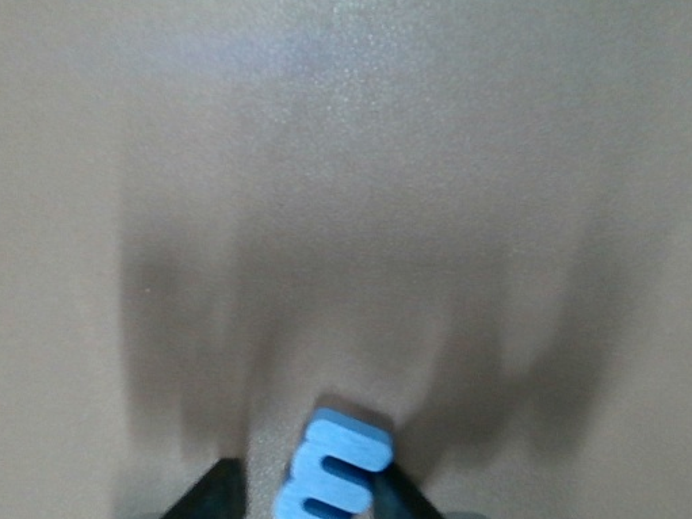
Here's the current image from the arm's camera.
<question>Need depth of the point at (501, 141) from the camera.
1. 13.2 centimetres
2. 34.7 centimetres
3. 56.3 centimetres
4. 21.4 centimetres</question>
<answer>1.</answer>
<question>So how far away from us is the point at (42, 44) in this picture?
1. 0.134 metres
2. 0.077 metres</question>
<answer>1.</answer>
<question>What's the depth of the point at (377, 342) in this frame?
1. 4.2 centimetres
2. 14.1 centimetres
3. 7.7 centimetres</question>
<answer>2.</answer>
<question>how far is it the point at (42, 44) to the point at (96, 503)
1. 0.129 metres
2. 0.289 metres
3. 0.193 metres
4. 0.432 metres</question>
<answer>1.</answer>
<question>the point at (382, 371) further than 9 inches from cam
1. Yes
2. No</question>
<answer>2.</answer>
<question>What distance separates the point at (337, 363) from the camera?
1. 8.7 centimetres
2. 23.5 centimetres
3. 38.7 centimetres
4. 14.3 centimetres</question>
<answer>4.</answer>
